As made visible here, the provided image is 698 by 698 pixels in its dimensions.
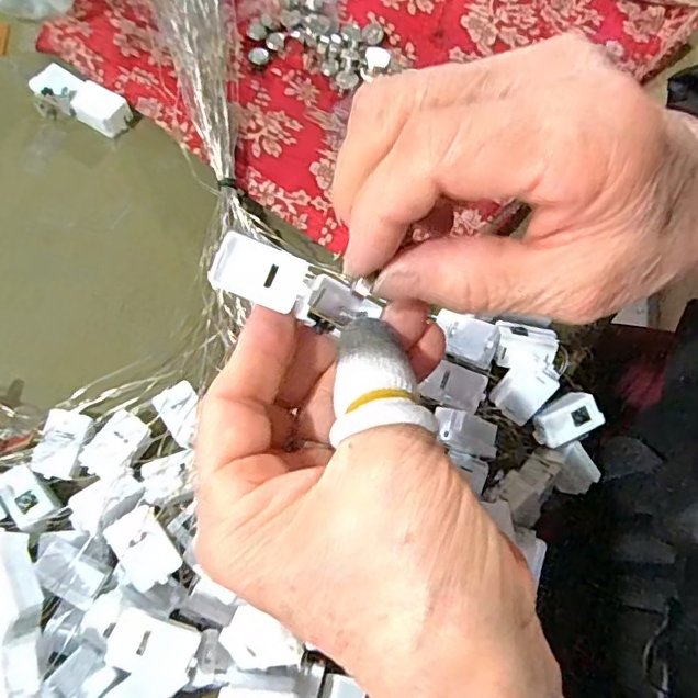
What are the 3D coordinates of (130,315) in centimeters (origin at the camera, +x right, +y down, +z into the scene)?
(-9.9, -1.5, 27.9)

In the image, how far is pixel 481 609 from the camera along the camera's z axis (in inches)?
5.54

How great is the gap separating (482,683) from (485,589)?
20 mm

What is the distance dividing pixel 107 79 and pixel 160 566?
24.6 cm

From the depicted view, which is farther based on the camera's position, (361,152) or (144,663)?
(144,663)

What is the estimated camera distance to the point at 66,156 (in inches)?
12.16

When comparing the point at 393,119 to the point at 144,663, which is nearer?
the point at 393,119

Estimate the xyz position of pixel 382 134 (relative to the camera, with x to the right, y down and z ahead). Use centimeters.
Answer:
(0.9, -5.5, 15.7)

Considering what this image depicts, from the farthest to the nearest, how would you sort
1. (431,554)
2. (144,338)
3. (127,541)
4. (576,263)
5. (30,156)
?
(30,156) > (144,338) > (127,541) > (576,263) > (431,554)

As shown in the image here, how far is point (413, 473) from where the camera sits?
0.148 meters

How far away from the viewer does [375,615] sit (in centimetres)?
14.2

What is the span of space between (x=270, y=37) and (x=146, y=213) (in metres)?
0.117

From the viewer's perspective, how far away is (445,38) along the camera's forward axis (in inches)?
12.72

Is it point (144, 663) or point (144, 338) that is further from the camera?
point (144, 338)

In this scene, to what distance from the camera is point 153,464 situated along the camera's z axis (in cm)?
24.9

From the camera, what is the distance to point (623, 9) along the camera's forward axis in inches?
12.72

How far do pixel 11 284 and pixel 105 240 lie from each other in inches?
1.90

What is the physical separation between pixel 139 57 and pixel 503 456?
0.885ft

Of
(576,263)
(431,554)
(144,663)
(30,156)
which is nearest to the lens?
(431,554)

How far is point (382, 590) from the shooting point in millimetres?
143

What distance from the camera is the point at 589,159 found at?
5.48 inches

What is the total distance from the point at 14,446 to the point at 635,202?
0.239 meters

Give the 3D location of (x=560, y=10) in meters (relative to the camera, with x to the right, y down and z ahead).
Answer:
(0.112, -0.180, 0.326)
